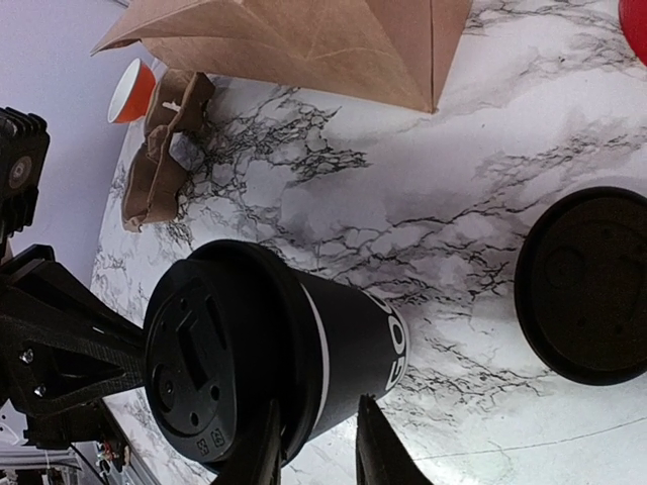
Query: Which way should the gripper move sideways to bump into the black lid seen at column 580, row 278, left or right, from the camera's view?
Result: right
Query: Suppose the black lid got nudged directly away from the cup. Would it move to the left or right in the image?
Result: right
